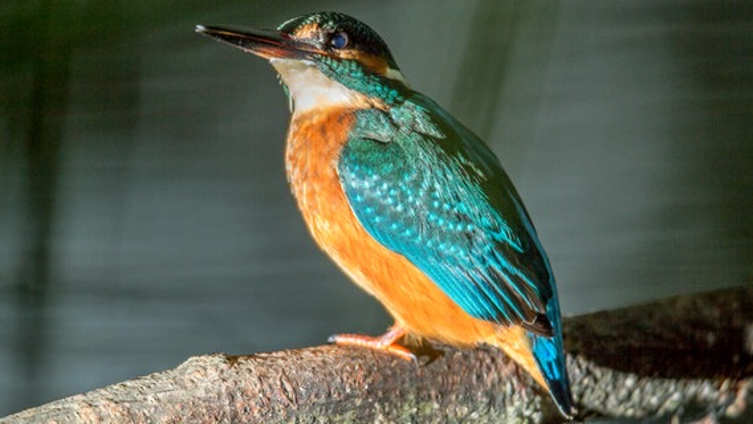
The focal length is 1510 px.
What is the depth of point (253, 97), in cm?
58.5
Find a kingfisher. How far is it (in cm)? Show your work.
Location: (407, 199)
Endpoints: (280, 28), (570, 414)
Apparent span = √((570 - 280)² + (414 - 28)²) = 483 px
Actual span ≈ 13.6 cm
Depth = focal length × actual span / apparent span = 1510 × 13.6 / 483 = 42.5 cm
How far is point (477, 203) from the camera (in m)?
0.423
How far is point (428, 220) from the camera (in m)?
0.422
